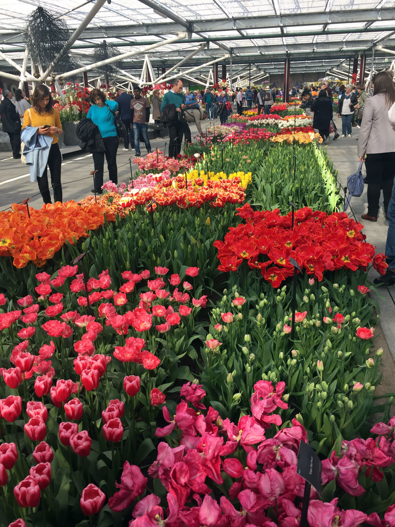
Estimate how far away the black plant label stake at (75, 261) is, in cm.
179.8
